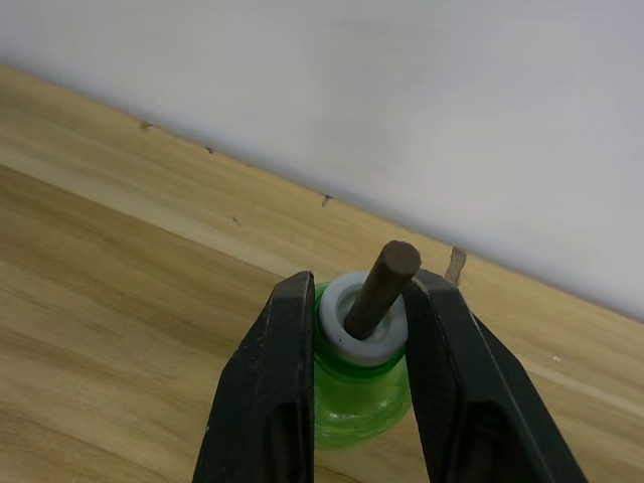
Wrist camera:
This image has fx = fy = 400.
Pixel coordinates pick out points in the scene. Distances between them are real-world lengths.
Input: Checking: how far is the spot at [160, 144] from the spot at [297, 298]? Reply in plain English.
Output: The spot at [160, 144] and the spot at [297, 298] are 14.4 centimetres apart.
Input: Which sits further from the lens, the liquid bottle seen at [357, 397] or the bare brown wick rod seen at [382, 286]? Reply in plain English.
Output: Of the bare brown wick rod seen at [382, 286] and the liquid bottle seen at [357, 397], the one with the larger depth is the liquid bottle.
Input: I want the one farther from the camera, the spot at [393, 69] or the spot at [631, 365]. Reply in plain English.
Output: Ranking the spot at [393, 69] and the spot at [631, 365] by depth, the farther comes out as the spot at [631, 365].
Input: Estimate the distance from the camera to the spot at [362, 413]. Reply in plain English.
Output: The distance from the camera to the spot at [362, 413] is 9.3 centimetres.
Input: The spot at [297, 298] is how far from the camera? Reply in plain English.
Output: The camera sees the spot at [297, 298] at a depth of 8.0 centimetres.
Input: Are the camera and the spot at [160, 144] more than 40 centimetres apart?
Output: no
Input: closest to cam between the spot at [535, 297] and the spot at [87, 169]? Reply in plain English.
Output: Of the spot at [535, 297] and the spot at [87, 169], nearest the camera position is the spot at [87, 169].
